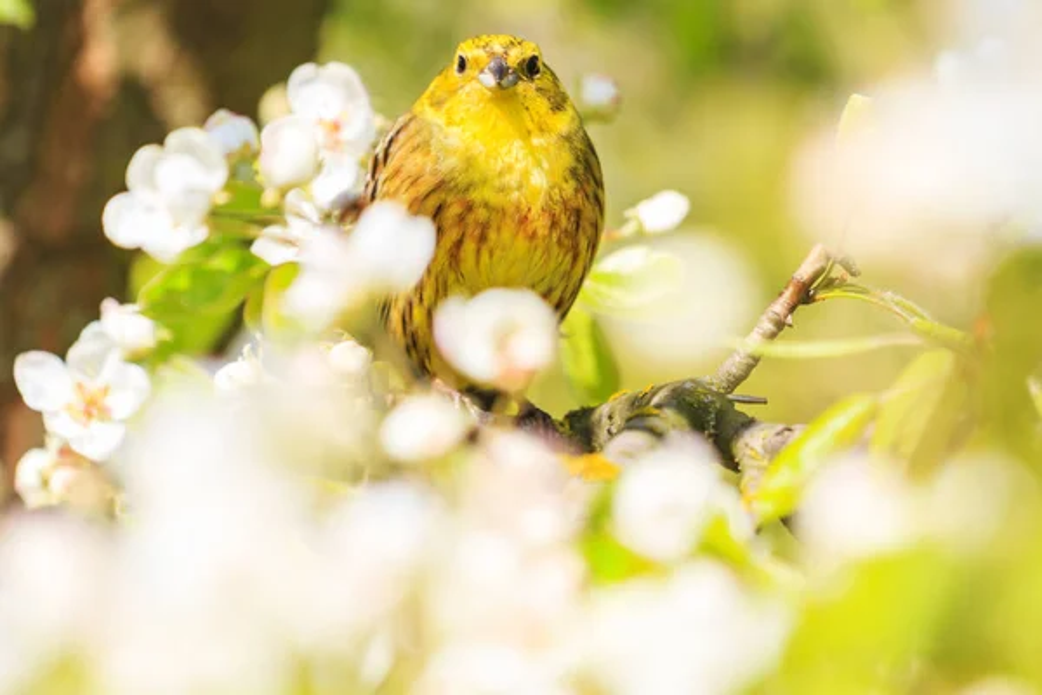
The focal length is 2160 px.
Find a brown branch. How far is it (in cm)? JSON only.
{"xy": [702, 395], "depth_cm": 58.0}
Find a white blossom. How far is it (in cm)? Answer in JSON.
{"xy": [360, 261], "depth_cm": 48.3}
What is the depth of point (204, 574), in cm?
41.6
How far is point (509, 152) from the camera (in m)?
0.76
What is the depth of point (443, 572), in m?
0.43
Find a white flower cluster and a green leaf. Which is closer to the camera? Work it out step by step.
White flower cluster: at (84, 398), depth: about 53.0 cm
Green leaf: at (832, 346), depth: about 45.4 cm
Comparison: 45.4 < 53.0
Closer to the camera: green leaf
